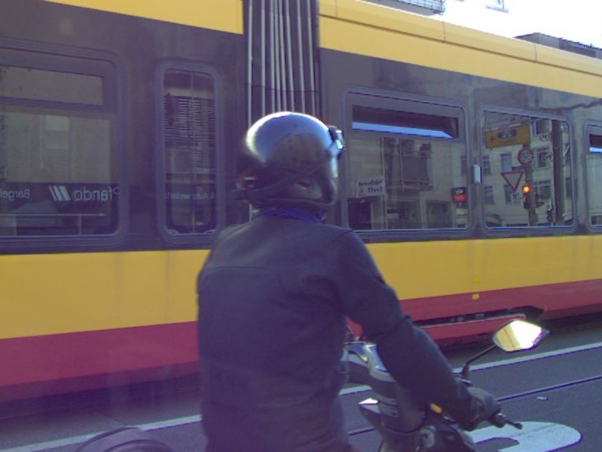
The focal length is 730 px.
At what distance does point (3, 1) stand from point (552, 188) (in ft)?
33.6

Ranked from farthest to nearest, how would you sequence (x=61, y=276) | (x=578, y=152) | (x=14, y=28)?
(x=578, y=152) > (x=61, y=276) > (x=14, y=28)

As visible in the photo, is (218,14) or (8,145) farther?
(218,14)

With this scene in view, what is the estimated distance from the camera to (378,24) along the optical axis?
683 cm

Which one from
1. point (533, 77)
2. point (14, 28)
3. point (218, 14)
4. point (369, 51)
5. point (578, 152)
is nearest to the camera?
point (14, 28)

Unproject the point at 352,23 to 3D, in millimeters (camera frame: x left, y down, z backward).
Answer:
(-426, -1715, -6506)

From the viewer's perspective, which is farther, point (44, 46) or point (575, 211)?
point (575, 211)

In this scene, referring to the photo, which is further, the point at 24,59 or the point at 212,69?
the point at 212,69

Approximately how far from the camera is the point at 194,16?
17.5 feet

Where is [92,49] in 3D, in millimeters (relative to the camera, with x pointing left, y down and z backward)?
(1420, -1156, -4769)

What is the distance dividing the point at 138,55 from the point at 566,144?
6068mm

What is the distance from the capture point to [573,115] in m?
9.18

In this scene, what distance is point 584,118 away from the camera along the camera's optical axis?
9250mm

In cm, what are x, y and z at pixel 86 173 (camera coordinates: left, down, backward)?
(156, -37, -509)

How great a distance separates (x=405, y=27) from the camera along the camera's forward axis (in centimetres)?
709

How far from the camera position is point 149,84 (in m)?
5.05

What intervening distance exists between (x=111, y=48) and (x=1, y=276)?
167cm

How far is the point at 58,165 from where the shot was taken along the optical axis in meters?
7.02

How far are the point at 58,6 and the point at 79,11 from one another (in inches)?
7.6

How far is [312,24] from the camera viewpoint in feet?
20.6

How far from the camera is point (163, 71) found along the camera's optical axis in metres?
5.17

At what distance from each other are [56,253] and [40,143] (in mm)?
2556

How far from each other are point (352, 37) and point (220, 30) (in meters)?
1.46
